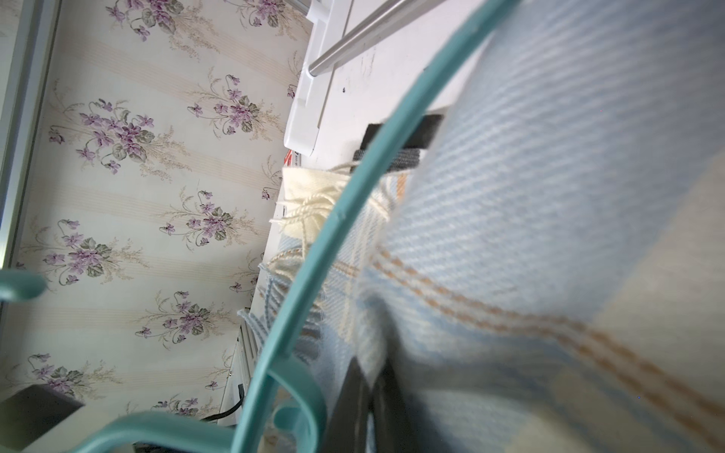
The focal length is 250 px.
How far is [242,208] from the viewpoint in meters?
0.579

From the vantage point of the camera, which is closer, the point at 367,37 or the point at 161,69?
the point at 367,37

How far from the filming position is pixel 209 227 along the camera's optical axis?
0.553 m

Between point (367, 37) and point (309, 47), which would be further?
point (309, 47)

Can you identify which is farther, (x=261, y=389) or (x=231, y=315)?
(x=231, y=315)

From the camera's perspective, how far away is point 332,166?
0.340 meters

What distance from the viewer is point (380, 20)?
9.16 inches

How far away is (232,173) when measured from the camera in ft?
1.829

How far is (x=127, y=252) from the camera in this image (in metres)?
0.493

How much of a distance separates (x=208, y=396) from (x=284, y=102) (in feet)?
2.224

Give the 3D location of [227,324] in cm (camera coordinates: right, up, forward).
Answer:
(-33.0, -22.1, 60.7)

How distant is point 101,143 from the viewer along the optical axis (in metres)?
0.450

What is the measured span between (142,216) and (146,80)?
23.6 centimetres

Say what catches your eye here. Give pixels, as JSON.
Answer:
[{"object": "scarf", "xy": [549, 235]}]

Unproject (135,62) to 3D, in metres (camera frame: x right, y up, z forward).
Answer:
(-0.411, 0.271, 0.454)

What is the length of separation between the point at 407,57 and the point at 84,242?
61.9 centimetres

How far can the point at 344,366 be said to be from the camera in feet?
0.579

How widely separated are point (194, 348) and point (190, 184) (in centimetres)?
34.9
